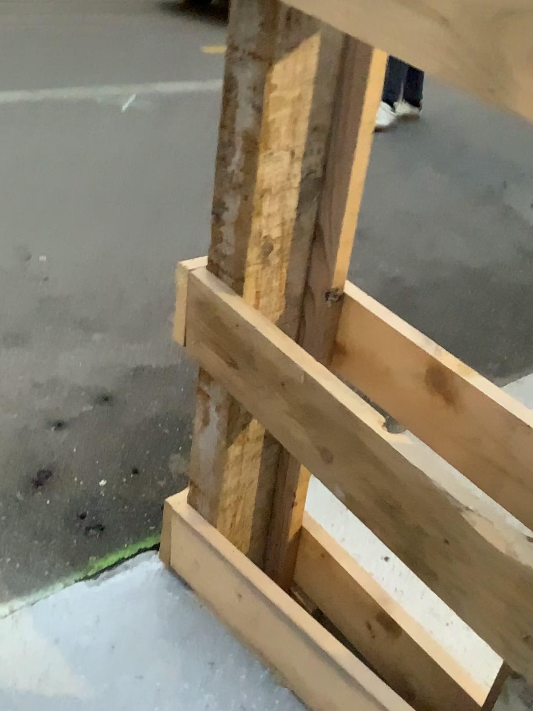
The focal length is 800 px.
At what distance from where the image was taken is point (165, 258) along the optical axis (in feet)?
8.79

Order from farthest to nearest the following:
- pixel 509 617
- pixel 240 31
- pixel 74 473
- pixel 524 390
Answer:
1. pixel 524 390
2. pixel 74 473
3. pixel 240 31
4. pixel 509 617

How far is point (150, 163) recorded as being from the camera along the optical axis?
352 centimetres

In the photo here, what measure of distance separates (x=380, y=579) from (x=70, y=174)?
2.42 metres

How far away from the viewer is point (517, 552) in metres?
0.80

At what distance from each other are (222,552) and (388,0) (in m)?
0.84

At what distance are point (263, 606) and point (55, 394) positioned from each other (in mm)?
868

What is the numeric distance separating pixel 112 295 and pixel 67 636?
1270mm

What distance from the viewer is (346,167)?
101 cm

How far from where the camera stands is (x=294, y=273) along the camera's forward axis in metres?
1.12

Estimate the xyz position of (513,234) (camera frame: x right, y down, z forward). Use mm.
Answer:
(956, -467, 3112)

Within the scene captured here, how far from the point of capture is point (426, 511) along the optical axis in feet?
2.87

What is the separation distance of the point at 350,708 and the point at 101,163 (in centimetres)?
285

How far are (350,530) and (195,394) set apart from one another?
1.53 feet

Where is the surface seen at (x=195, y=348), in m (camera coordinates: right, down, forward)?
(-0.10, -0.01, 1.12)

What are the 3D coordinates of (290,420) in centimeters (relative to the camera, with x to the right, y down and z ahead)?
(3, 8, 102)

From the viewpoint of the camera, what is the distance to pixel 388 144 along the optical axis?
13.1 feet

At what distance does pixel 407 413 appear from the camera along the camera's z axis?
1.11m

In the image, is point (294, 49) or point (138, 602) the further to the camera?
point (138, 602)

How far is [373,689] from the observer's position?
3.48 feet

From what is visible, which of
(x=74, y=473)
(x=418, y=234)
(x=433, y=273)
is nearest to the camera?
(x=74, y=473)

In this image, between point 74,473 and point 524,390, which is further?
point 524,390

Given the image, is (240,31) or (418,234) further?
(418,234)
